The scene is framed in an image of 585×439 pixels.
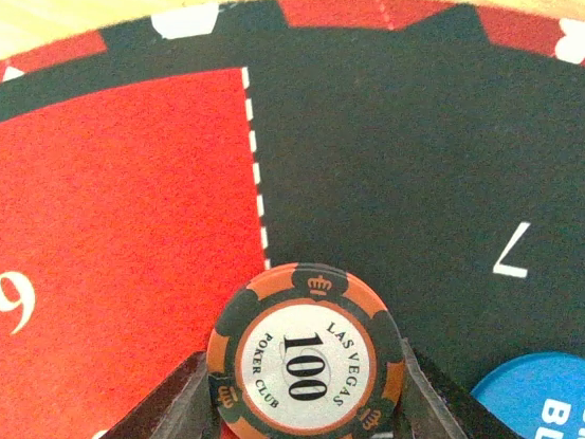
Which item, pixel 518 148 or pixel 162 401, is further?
pixel 518 148

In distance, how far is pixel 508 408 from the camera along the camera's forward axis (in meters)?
0.093

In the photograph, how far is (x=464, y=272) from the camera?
0.097 m

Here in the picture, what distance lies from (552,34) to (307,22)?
0.060m

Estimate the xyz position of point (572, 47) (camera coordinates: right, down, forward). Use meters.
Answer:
(0.069, -0.042, 0.100)

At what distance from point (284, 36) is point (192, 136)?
0.032m

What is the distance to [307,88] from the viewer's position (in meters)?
0.099

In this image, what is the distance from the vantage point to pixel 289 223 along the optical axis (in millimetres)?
97

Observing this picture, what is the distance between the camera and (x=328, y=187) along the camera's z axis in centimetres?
9.8

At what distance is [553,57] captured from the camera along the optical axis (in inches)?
3.91

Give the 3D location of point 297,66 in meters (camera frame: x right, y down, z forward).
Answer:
(0.001, -0.036, 0.099)

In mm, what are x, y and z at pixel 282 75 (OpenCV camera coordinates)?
(-2, -34, 99)

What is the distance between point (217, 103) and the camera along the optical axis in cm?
9.8

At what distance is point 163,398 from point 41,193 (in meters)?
0.059

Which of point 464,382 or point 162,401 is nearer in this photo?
point 162,401

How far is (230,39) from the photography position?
0.099 m

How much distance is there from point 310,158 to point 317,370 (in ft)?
0.156

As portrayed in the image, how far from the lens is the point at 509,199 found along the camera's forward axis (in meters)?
0.098

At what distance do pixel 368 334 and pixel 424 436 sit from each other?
20mm
